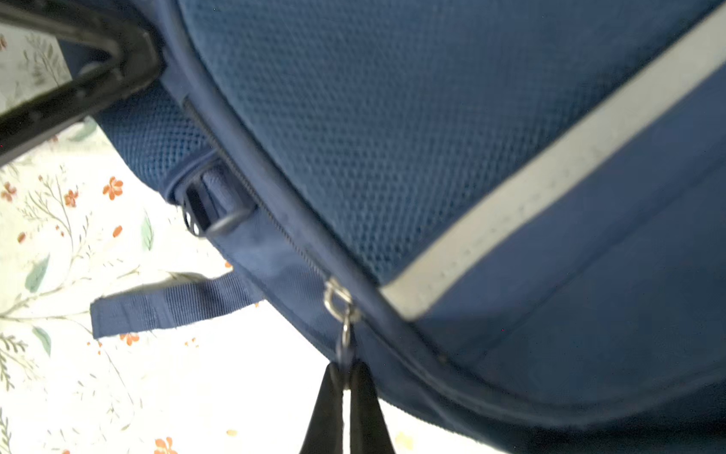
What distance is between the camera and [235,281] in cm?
18.3

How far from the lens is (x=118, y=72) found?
0.10 m

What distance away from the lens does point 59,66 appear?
205 millimetres

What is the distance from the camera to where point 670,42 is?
0.217ft

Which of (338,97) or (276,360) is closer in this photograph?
(338,97)

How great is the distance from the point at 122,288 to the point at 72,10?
166 millimetres

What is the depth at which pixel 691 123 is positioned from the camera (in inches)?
2.55

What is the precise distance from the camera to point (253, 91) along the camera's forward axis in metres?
0.07

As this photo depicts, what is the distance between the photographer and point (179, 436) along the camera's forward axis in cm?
18.7

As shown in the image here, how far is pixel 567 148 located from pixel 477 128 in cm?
2.0

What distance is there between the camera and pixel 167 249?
7.50 inches

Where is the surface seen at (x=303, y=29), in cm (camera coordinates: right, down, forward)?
(-1.5, -4.7, 7.0)

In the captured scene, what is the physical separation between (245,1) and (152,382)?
0.22m

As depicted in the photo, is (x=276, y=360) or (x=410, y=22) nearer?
(x=410, y=22)

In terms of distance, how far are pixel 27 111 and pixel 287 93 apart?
8.8 centimetres

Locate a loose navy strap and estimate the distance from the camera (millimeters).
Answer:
[166,304], 187 millimeters

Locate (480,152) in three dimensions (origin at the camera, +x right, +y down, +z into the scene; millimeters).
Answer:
(27, -17, 68)

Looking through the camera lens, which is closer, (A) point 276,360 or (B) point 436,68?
(B) point 436,68
